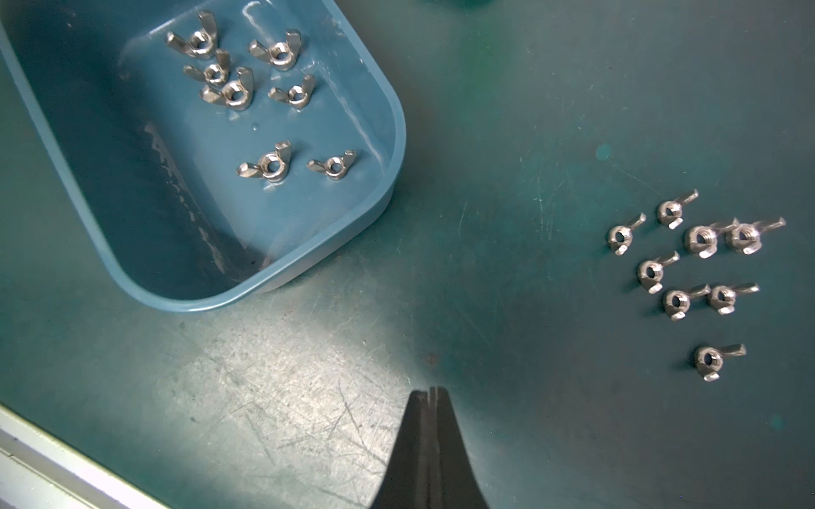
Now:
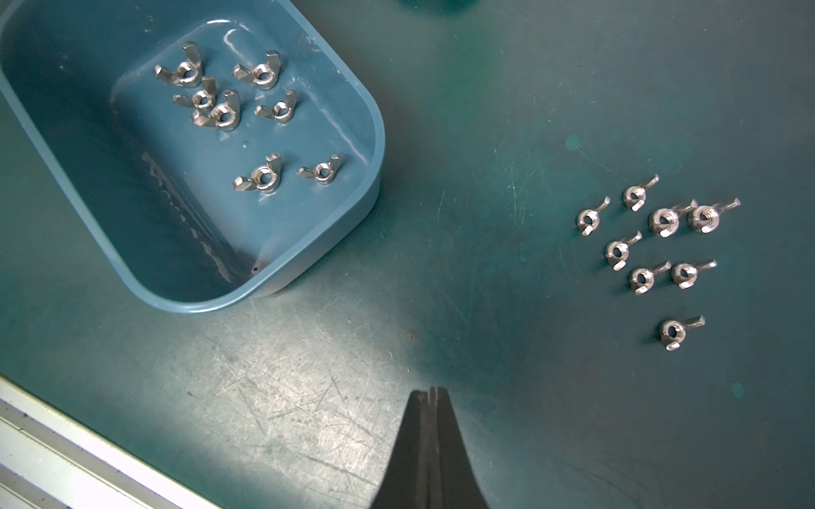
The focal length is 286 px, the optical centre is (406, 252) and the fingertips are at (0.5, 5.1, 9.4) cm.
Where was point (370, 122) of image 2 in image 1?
[390, 118]
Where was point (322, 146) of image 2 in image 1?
[336, 139]
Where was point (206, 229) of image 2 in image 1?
[205, 214]
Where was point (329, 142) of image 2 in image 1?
[344, 135]
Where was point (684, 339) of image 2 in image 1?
[721, 368]
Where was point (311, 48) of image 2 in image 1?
[335, 31]
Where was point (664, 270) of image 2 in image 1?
[702, 294]
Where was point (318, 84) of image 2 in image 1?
[339, 71]
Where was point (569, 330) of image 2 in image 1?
[597, 355]
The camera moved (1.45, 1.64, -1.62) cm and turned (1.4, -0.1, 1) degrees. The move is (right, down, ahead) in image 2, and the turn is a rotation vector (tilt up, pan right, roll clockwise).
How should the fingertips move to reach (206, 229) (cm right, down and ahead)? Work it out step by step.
Same point in image 1: (205, 214)
Lens distortion: small
With the camera's turn undone = (205, 214) rotated by (-1.4, 0.1, -1) degrees = (206, 225)
Shift in y = 225 - 229 = -4 px, too small to triangulate
Depth ≈ 22.7 cm
Right of the camera ≈ -16.0 cm
Down from the camera ≈ -1.7 cm
From the fingertips = (right, down, depth) - fingertips = (-16.0, -1.7, 22.7) - (0.5, 5.1, 9.4) = (-16.5, -6.8, 13.3) cm
Is that point where the fingertips would close? no
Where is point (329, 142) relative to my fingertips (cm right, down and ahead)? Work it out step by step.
Same point in image 1: (344, 135)
Lens distortion: small, but non-square pixels can throw off triangulation
Depth ≈ 24.6 cm
Right of the camera ≈ -6.6 cm
Down from the camera ≈ -8.9 cm
From the fingertips = (right, down, depth) - fingertips = (-6.6, -8.9, 24.6) - (0.5, 5.1, 9.4) = (-7.1, -14.0, 15.2) cm
Is that point where the fingertips would close? no
